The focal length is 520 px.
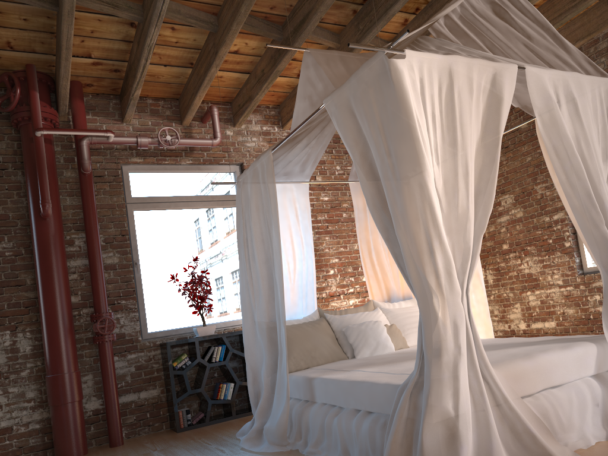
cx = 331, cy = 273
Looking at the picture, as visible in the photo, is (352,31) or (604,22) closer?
(352,31)

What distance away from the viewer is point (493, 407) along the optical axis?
2.51 m

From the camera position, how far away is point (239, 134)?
587cm

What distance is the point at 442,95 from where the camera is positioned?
2602 mm

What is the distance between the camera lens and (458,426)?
2.28 meters

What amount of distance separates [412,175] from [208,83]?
308 cm

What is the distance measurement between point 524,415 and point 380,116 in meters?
1.63

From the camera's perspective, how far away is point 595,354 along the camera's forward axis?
3.10m

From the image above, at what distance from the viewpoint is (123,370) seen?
16.3 feet

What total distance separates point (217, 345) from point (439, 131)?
3394 millimetres

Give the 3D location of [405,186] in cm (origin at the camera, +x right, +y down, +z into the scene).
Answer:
(35, -41, 249)

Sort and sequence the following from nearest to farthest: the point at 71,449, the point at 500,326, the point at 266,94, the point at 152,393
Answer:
1. the point at 71,449
2. the point at 152,393
3. the point at 266,94
4. the point at 500,326

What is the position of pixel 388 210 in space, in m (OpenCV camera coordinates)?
(0.30, -0.33, 2.74)

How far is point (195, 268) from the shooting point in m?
5.31

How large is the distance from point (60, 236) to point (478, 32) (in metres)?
3.77

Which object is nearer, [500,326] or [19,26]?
[19,26]

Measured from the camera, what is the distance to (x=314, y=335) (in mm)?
4239

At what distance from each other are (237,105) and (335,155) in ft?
4.47

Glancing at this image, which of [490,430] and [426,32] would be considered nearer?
[490,430]

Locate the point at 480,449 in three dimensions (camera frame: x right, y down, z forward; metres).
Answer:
(0.68, 0.79, 2.35)

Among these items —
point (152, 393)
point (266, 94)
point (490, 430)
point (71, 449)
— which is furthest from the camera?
point (266, 94)

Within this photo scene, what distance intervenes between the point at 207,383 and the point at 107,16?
3403 mm

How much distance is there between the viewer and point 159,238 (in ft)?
17.7
